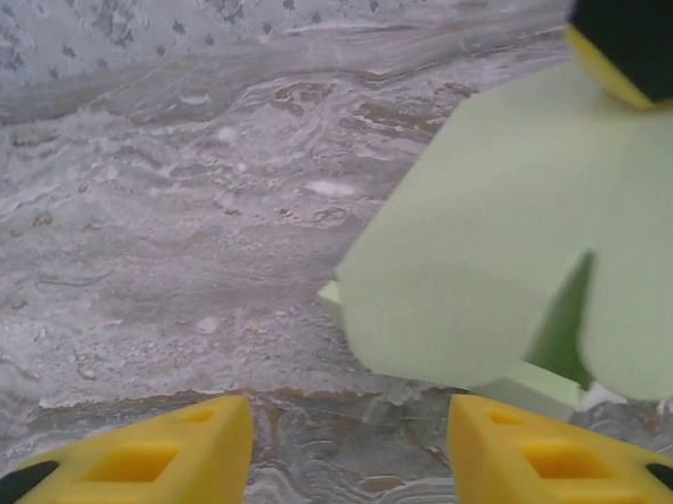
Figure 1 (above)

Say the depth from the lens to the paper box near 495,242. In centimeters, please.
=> about 13.4 cm
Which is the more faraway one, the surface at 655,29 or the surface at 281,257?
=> the surface at 281,257
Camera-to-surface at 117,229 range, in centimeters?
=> about 28.9 cm
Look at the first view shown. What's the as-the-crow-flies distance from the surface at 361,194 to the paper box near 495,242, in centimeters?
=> about 15.0 cm
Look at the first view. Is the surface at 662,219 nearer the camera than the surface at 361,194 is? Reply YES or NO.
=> YES
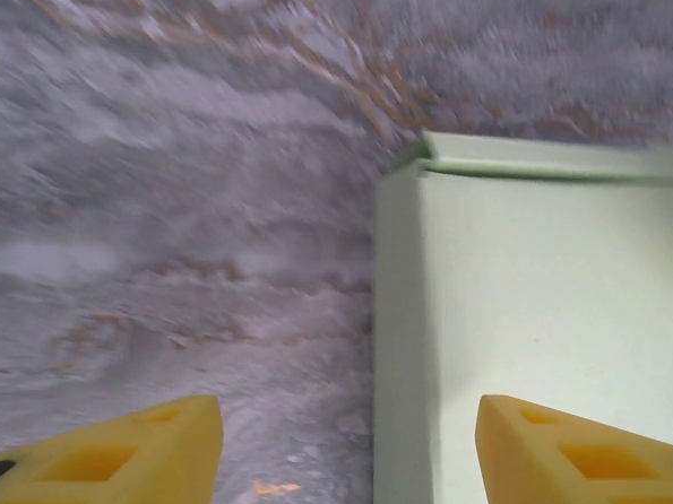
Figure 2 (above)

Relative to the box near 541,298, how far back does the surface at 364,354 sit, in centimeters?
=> about 3.1 cm
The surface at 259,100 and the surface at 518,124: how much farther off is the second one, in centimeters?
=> about 2.8 cm
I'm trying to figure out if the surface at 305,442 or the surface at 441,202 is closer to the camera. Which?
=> the surface at 441,202
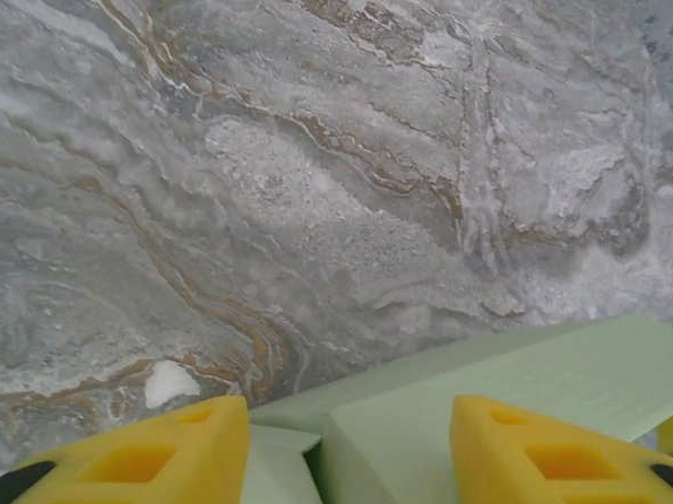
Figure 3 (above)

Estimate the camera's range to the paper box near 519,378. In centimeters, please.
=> about 13.8 cm
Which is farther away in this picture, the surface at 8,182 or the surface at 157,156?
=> the surface at 157,156
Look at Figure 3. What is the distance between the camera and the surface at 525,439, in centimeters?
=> about 6.9 cm
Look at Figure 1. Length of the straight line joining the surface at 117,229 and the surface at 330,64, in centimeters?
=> about 22.7 cm
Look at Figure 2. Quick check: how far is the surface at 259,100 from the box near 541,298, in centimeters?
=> about 10.3 cm
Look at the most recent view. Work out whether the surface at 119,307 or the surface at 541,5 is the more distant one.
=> the surface at 541,5
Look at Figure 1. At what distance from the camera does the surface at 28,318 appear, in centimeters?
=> about 25.0 cm
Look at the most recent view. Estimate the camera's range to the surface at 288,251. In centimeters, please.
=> about 22.6 cm
